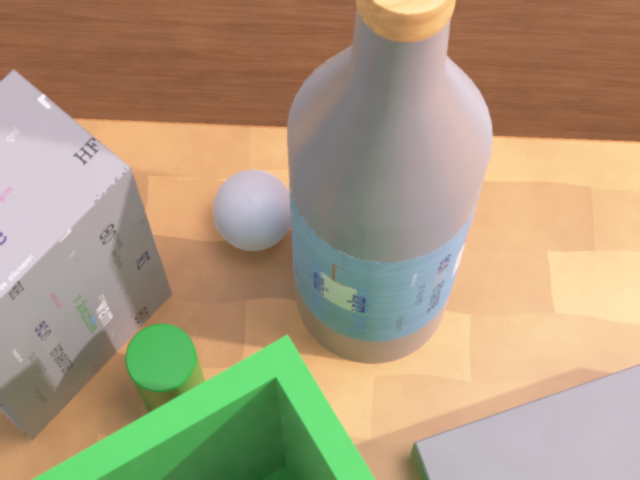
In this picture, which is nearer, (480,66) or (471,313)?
(471,313)

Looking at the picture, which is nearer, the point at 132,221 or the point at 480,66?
the point at 132,221

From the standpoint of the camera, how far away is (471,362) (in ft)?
2.196

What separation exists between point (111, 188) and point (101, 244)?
0.125 feet

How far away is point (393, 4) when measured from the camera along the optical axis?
1.297ft

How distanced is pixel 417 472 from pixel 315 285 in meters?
0.118

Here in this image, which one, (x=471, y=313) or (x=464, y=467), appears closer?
(x=464, y=467)

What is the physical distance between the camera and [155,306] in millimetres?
672

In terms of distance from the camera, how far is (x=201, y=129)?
712 mm

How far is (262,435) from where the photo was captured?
0.564 meters

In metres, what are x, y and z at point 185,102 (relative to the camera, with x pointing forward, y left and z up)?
(1.158, 0.113, 0.116)

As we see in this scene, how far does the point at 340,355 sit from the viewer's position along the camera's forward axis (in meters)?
0.667

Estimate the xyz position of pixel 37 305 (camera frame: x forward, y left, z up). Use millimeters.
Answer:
(547, 112, -26)

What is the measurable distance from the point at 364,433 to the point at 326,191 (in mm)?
199

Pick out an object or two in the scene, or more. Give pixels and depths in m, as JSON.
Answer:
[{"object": "ball", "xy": [252, 210], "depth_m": 0.655}]

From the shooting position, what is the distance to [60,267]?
0.540 meters

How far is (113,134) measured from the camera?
711 mm

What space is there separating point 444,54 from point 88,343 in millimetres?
262
